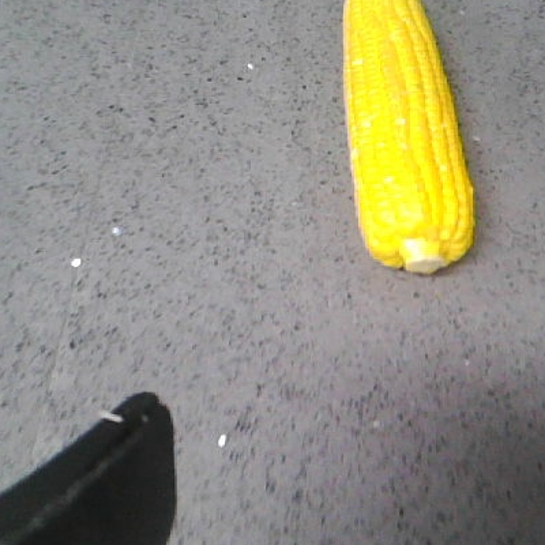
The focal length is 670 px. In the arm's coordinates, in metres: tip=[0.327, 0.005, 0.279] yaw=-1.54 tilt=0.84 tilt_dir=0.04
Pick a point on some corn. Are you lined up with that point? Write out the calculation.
Corn: at (412, 185)
Going straight down, the gripper lands at: (380, 530)
Error right in the image: about 0.017 m
Error up in the image: about 0.124 m
Image right, in the arm's axes = (cos(yaw), sin(yaw)) = (cos(-1.54), sin(-1.54)) = (0.031, -1.000)
Image up, in the arm's axes = (-sin(yaw), cos(yaw)) = (1.000, 0.031)
Move = error right * image right + error up * image up = 0.017 * (0.031, -1.000) + 0.124 * (1.000, 0.031) = (0.125, -0.013) m
New position = tip + move = (0.327, 0.005) + (0.125, -0.013) = (0.452, -0.008) m
Distance to move = sqrt(0.125^2 + (-0.013)^2) = 0.126 m
Lined up (within 0.02 m)? 0.126 >= 0.02, so no
